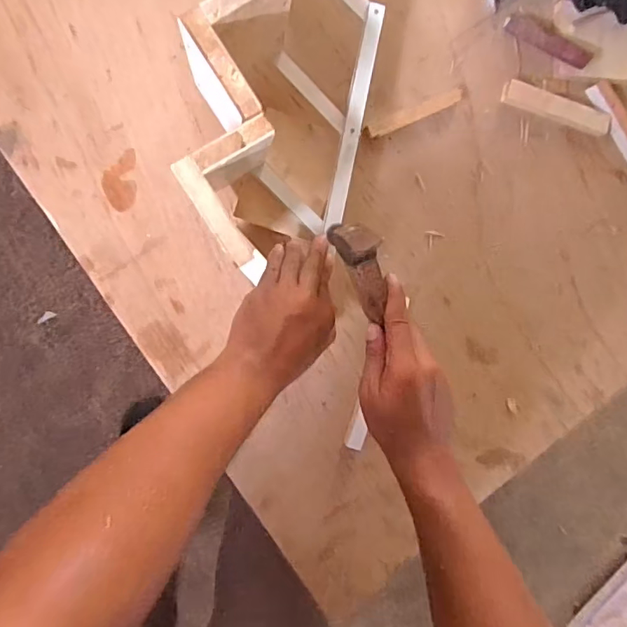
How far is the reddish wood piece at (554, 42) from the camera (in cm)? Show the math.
Edge pixels: (506, 20), (591, 60)
Physical size ≈ 11.5 cm
Size in pixels = √((591 − 506)² + (60 − 20)²) = 94 px
Focal length ≈ 500 px
Depth = focal length × physical size / size in pixels = 500 × 11.5 / 94 = 61.2 cm
